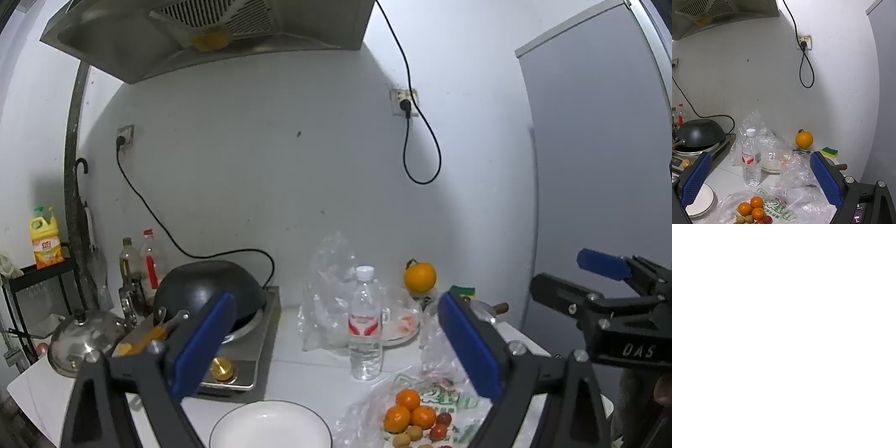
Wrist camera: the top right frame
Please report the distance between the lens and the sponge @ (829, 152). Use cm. about 69.4 cm
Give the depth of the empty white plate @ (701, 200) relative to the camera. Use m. about 0.289 m
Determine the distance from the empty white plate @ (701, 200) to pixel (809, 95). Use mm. about 711 mm
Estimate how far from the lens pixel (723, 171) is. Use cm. about 49.1 cm
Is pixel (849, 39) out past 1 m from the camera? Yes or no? no
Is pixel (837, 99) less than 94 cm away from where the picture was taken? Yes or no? yes
